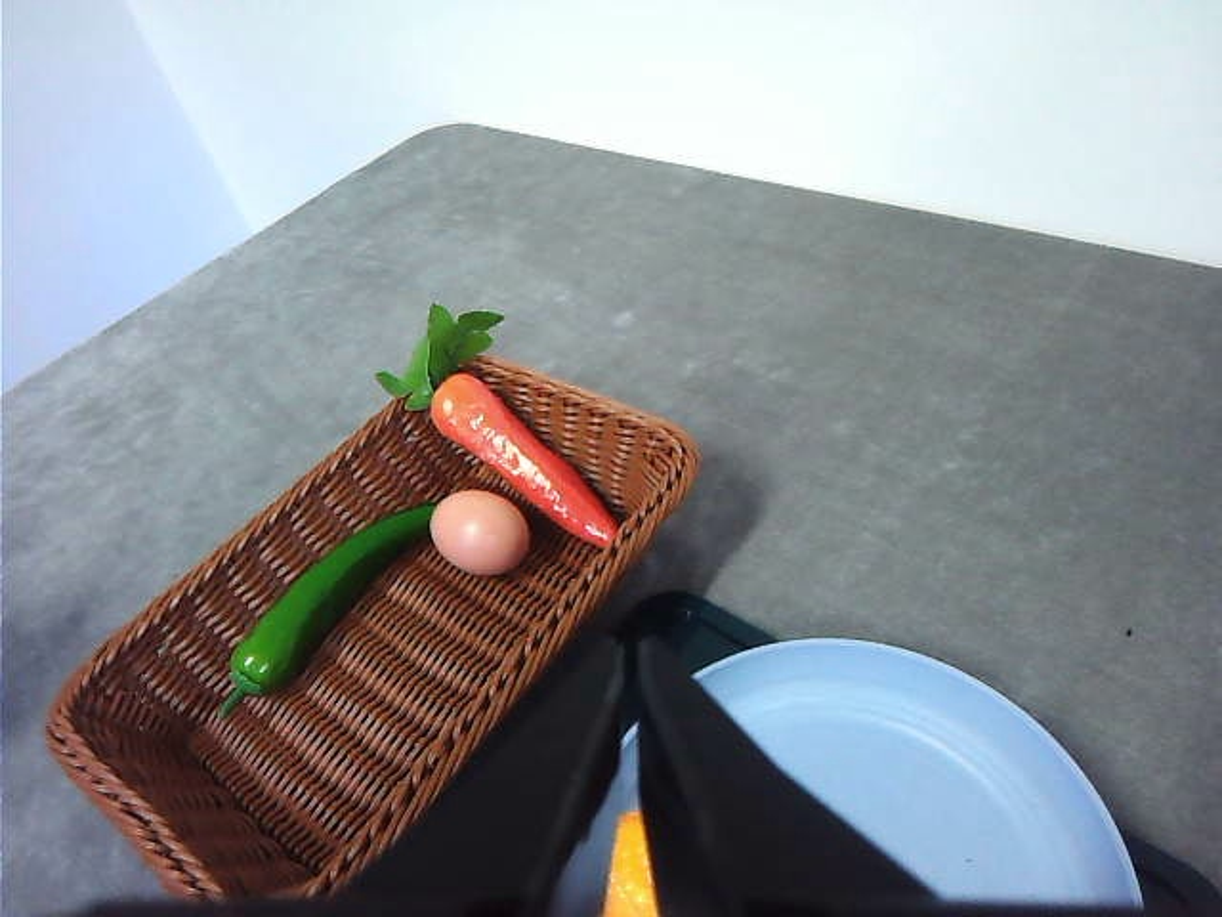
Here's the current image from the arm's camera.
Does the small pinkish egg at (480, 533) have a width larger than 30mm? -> yes
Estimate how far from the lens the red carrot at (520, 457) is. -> 466mm
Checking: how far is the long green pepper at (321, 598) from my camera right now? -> 440mm
